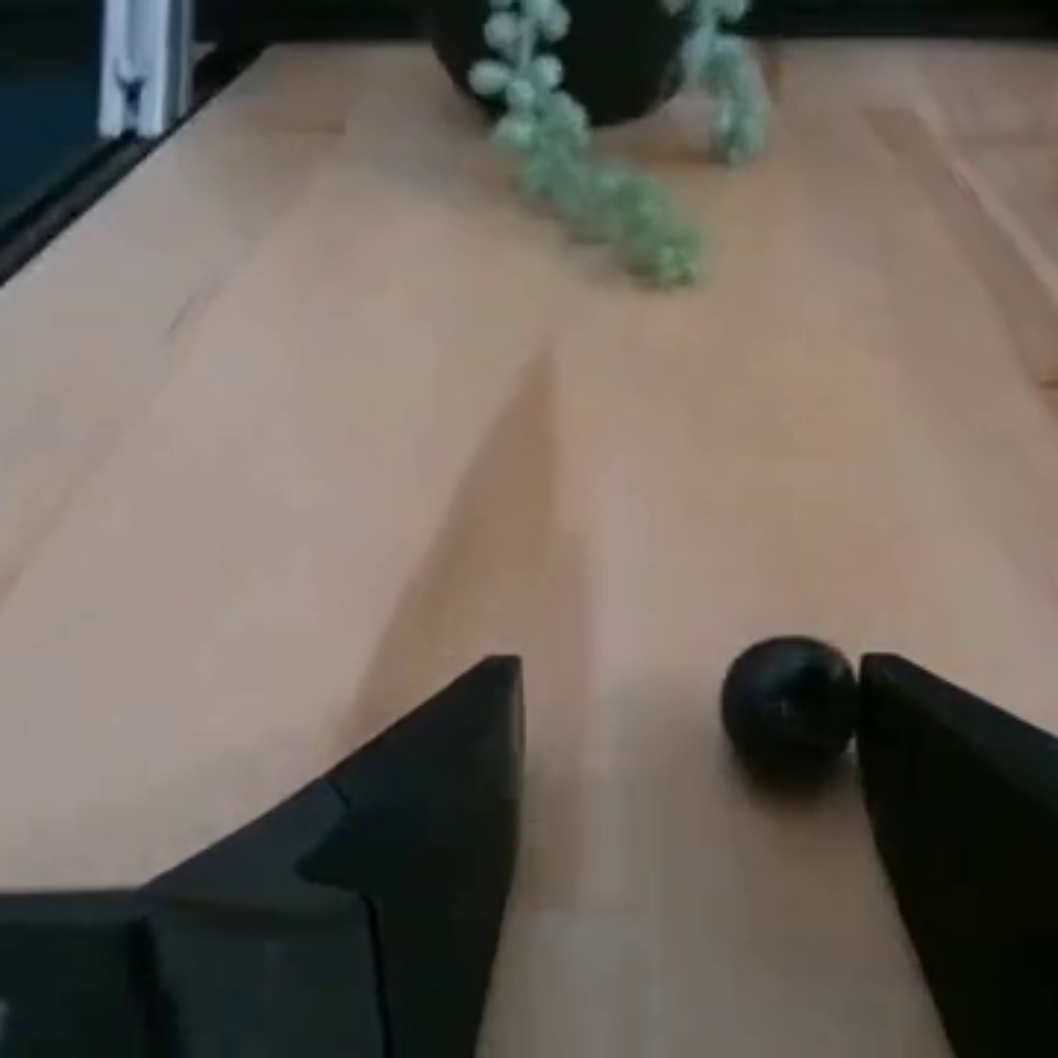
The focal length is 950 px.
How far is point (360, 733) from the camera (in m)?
0.113
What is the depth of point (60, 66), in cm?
36.7
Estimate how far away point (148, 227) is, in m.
0.231
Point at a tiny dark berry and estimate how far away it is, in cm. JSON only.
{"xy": [789, 706], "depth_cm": 10.3}
